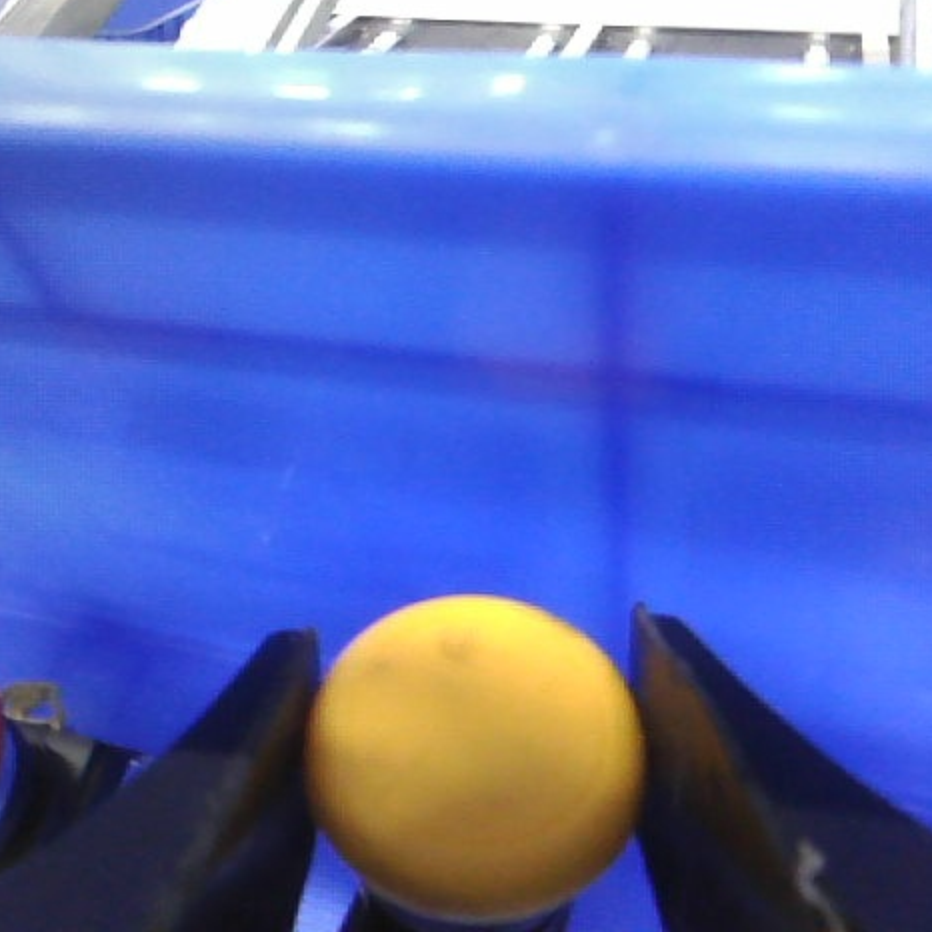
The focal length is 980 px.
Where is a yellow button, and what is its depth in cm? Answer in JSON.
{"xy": [477, 747], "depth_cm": 9.6}
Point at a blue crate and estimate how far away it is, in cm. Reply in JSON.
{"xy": [219, 351], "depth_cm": 13.1}
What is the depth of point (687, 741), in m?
0.091
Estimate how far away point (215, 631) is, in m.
0.229
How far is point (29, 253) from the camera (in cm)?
12.3
